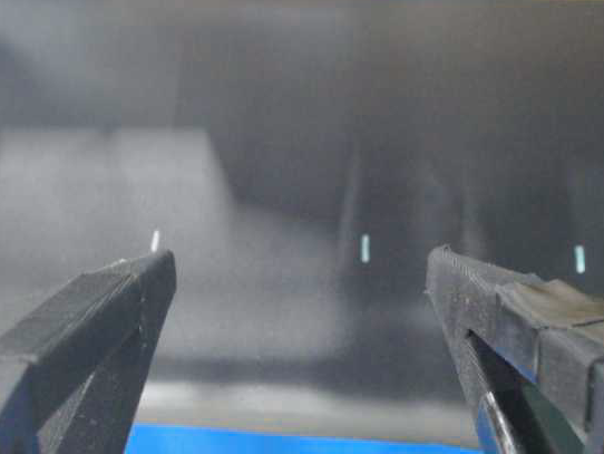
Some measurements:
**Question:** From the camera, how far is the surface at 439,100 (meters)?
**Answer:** 0.371 m

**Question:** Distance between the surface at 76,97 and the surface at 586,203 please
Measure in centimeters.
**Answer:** 26.0 cm

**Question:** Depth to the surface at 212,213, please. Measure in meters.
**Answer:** 0.350 m

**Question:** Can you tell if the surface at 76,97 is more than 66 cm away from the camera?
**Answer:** no

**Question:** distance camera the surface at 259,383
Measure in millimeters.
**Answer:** 319 mm

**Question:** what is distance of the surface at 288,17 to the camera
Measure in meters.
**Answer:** 0.393 m

